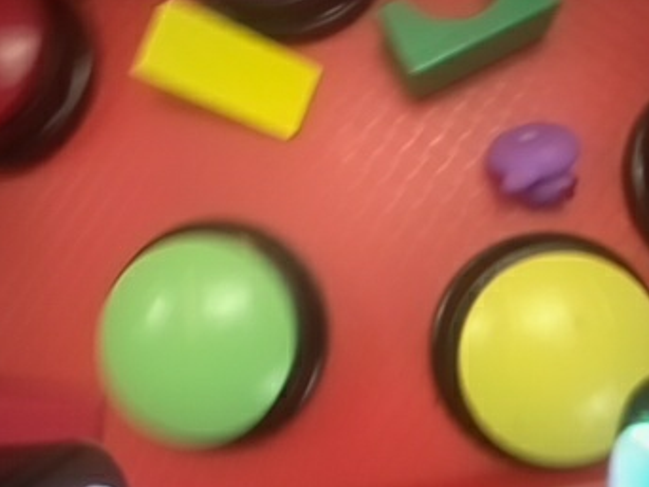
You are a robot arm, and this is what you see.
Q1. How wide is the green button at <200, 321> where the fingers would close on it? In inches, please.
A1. 2.8 in

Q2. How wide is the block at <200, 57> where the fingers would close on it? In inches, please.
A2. 1.3 in

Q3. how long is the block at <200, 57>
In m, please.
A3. 0.067 m

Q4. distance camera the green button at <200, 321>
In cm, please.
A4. 21.5 cm

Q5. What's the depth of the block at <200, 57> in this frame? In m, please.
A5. 0.237 m

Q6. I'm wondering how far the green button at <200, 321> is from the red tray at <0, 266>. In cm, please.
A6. 10.9 cm

